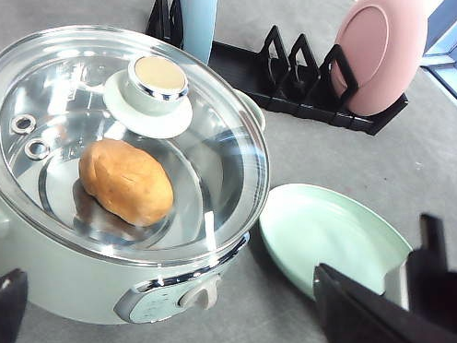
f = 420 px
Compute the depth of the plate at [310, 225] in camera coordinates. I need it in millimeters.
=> I'd say 543 mm.
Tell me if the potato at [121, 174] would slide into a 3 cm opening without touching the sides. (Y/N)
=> N.
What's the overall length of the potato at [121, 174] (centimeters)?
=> Roughly 9 cm at its longest.
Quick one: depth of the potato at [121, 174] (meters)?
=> Looks like 0.36 m.
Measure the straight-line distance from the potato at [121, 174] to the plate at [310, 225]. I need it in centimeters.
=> Estimated: 30 cm.
